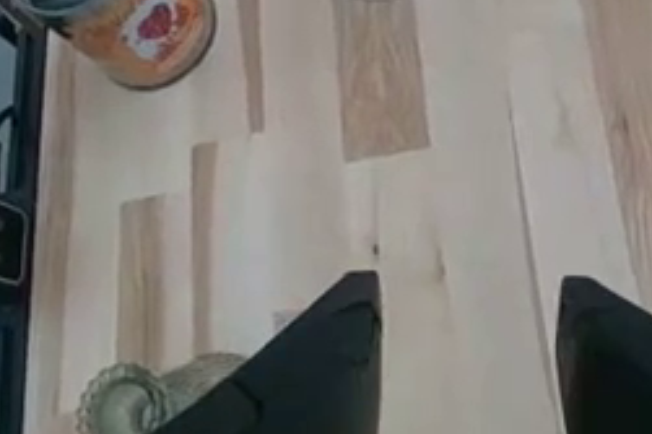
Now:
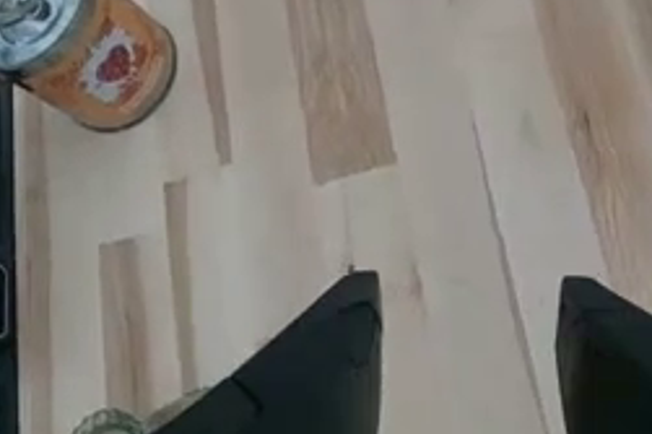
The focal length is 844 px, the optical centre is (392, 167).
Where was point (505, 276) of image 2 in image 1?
[529, 272]
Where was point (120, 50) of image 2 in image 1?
[163, 8]
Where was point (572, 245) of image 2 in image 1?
[600, 246]
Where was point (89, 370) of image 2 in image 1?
[102, 330]
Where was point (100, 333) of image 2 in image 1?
[115, 290]
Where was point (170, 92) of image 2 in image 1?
[207, 55]
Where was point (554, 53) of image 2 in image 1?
[598, 54]
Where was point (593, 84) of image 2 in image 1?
[635, 89]
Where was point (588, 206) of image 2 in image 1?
[619, 210]
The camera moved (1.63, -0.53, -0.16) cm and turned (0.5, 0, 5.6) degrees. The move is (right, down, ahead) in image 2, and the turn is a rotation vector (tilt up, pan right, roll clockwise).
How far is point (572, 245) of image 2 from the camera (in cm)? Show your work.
Same point in image 1: (600, 246)
Lens distortion: small
With the camera's turn undone = (600, 246) rotated by (-0.5, 0, -5.6) degrees = (607, 233)
Parallax in x = 607 − 572 = 35 px
Pixels from centre = 607 − 392 = 215 px
Depth = (focal length × move right − pixels from centre × move ahead) / parallax = (844 × 1.63 − 215 × (-0.16)) / 35 = (1375.72 − (-34.4)) / 35 = 1410.12 / 35 = 40.3 cm
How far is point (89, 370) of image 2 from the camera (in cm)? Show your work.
Same point in image 1: (102, 330)
Lens distortion: small
With the camera's turn undone = (102, 330) rotated by (-0.5, 0, -5.6) degrees = (119, 365)
Parallax in x = 119 − 89 = 30 px
Pixels from centre = 119 − 392 = -273 px
Depth = (focal length × move right − pixels from centre × move ahead) / parallax = (844 × 1.63 − (-273) × (-0.16)) / 30 = (1375.72 − 43.68) / 30 = 1332.04 / 30 = 44.4 cm
